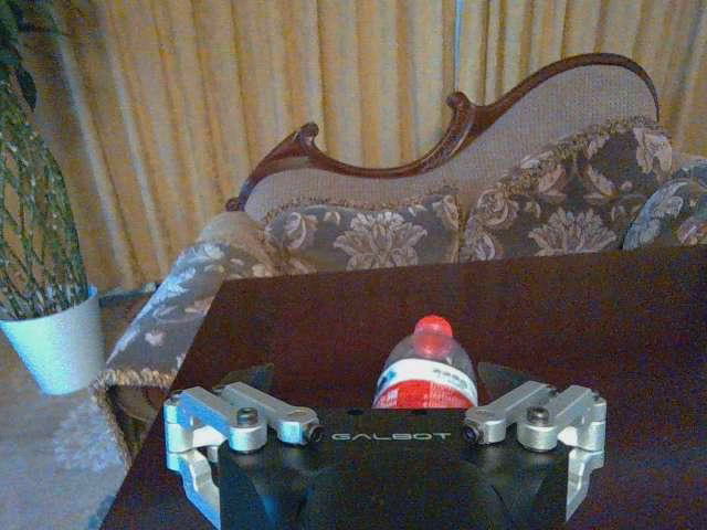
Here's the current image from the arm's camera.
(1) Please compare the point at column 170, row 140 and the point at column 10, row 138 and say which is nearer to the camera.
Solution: the point at column 10, row 138
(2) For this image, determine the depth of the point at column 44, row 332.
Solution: 155 centimeters
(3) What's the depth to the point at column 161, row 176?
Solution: 214 centimeters
